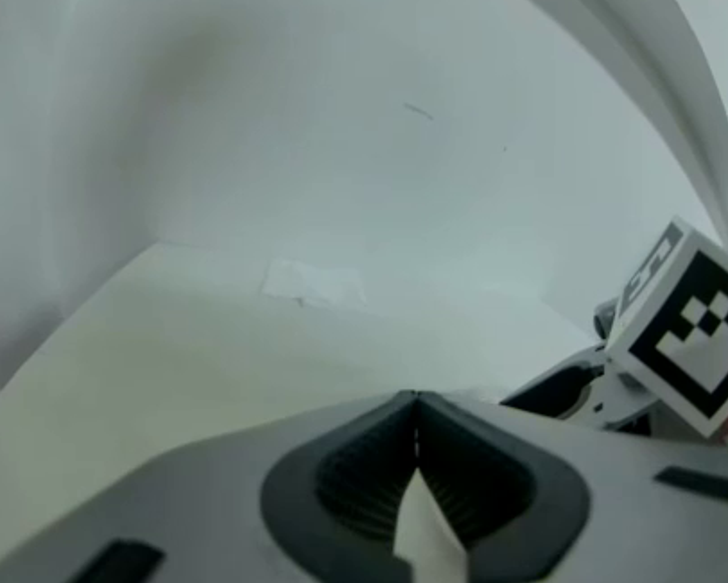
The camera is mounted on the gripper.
Could you tell me how far apart the spot at (382, 56) and the spot at (476, 225) really are?
a. 556 millimeters b. 311 millimeters c. 992 millimeters
b
Could you tell me how far apart the spot at (309, 121) and the spot at (219, 390) really are?
a. 483 millimeters b. 322 millimeters
b
Could you tell me how far apart the spot at (587, 246) and the spot at (278, 268) really are?
a. 694 millimeters b. 1503 millimeters
a
What's the distance from my viewpoint to the spot at (226, 216)?
a. 1035 millimeters b. 366 millimeters c. 615 millimeters
b
Is the spot at (476, 225) nearer to the camera than the spot at (382, 56), or the other way round?
a. the spot at (476, 225) b. the spot at (382, 56)
b
Checking: how far is the spot at (309, 121) from my camera right now?
a. 321 millimeters b. 2069 millimeters c. 597 millimeters d. 1111 millimeters
a
